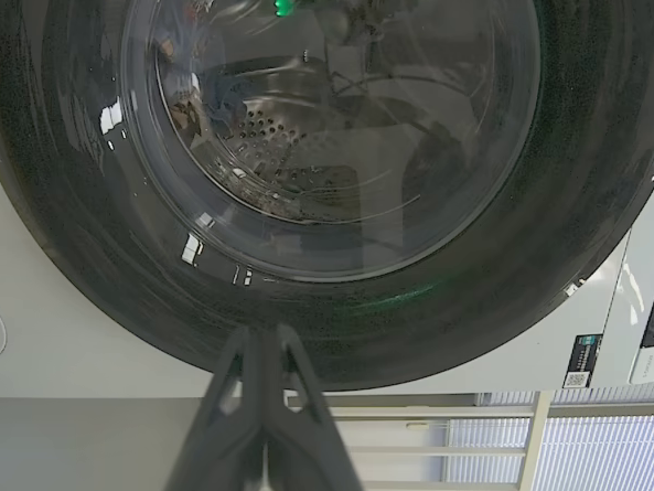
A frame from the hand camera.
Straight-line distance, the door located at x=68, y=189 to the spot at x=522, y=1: 0.329 m.
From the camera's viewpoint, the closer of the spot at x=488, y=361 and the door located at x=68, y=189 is the door located at x=68, y=189.
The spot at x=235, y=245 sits 0.446 m from the camera.
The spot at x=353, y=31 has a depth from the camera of 0.392 m.
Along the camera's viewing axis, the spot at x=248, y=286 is 0.429 m out.
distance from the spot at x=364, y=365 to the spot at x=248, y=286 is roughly 0.112 m
